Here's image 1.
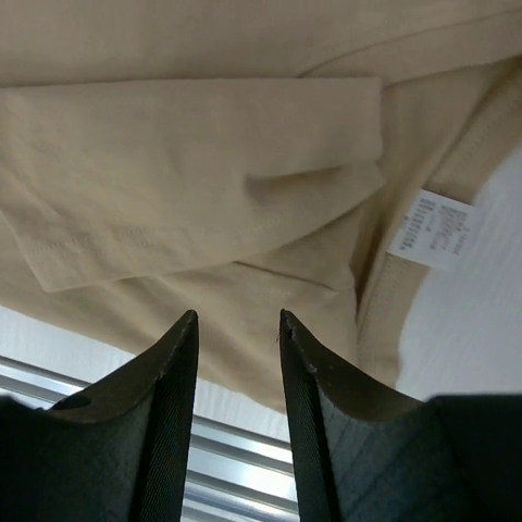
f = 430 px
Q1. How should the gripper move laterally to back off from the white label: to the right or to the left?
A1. left

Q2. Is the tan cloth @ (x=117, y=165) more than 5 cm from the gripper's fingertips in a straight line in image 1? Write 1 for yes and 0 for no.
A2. 1

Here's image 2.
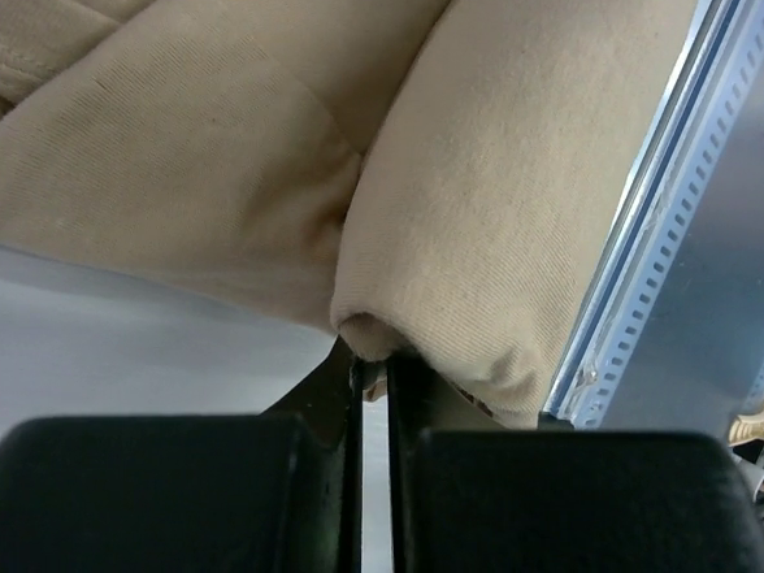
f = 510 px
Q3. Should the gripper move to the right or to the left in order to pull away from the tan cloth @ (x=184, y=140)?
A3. right

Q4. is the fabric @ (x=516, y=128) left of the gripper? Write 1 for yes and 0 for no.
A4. 0

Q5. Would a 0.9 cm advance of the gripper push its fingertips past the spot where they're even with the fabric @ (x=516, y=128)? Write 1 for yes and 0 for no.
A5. 0

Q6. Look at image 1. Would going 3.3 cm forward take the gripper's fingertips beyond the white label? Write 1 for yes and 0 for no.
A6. 0

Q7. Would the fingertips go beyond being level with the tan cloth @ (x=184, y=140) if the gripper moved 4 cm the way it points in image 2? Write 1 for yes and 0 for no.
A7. 1

